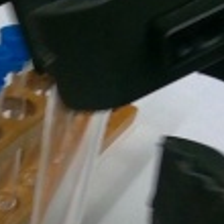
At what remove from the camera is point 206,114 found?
43.6 centimetres

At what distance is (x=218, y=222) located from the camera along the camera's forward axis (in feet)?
0.264

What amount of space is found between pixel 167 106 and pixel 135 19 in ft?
1.167

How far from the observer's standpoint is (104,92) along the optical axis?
0.290 ft

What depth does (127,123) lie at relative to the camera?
0.386m

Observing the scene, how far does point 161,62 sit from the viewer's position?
91mm

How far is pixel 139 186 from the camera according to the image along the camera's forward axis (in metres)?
0.334

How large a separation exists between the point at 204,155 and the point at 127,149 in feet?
0.902

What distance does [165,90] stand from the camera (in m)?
0.459

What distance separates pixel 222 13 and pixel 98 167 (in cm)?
25.9

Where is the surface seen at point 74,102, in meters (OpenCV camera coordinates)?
(-0.008, -0.002, 0.090)

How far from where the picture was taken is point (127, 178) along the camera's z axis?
339mm

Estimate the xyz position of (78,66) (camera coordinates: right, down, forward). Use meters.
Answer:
(-0.006, -0.008, 0.085)

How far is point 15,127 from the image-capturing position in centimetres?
21.7

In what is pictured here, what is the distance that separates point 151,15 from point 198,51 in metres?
0.013

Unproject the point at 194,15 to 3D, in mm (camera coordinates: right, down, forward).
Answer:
(14, -17, 87)
